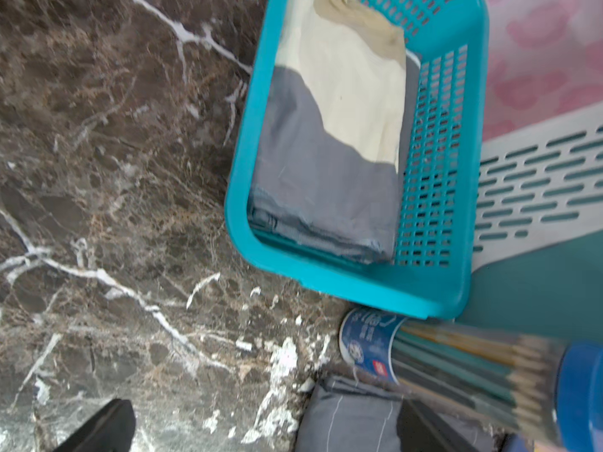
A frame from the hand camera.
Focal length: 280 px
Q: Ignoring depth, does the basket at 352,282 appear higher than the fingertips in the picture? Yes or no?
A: Yes.
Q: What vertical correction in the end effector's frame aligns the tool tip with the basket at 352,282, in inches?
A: Down by 1.0 in.
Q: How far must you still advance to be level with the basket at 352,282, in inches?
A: Approx. 4.6 in.
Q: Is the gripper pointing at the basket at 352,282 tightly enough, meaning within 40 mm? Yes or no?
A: No.
